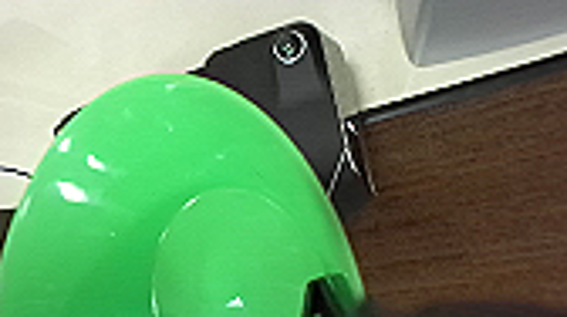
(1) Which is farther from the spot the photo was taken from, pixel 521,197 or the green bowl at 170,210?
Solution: pixel 521,197
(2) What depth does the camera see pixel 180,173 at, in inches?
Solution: about 7.5 inches
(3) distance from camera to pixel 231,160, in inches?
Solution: about 7.1 inches
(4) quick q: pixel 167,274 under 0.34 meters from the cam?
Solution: yep
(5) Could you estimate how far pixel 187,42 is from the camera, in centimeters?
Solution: about 98.5 centimeters
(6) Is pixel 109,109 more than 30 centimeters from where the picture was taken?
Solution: nope
